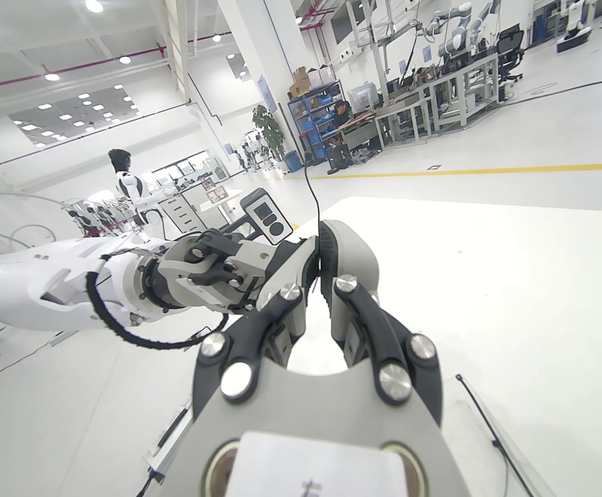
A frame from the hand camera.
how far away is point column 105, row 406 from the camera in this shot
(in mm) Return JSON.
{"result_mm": 1368}
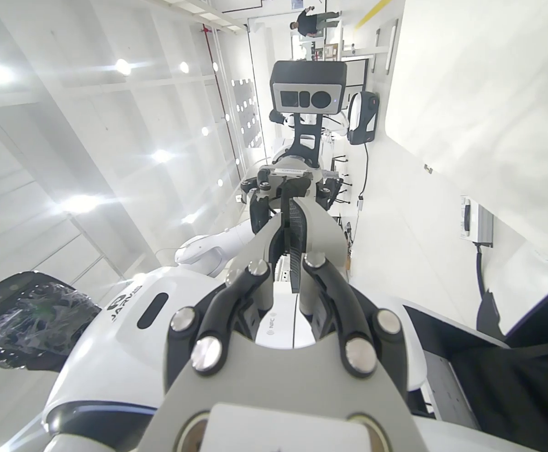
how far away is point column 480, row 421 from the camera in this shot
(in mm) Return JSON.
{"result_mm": 427}
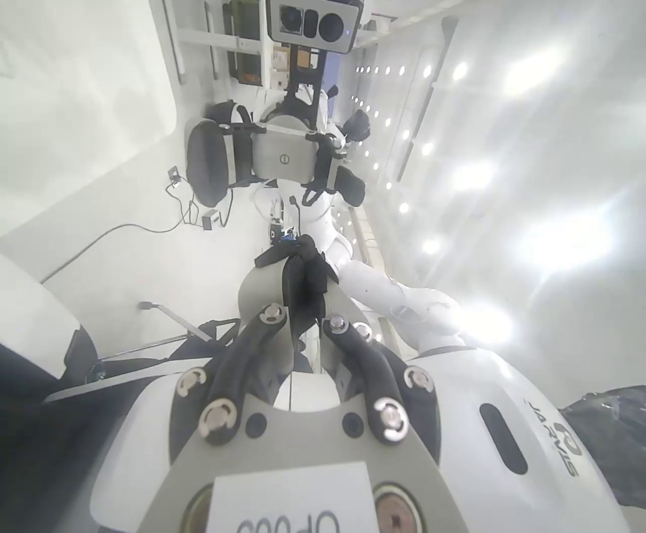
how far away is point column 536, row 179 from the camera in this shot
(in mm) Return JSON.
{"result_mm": 3511}
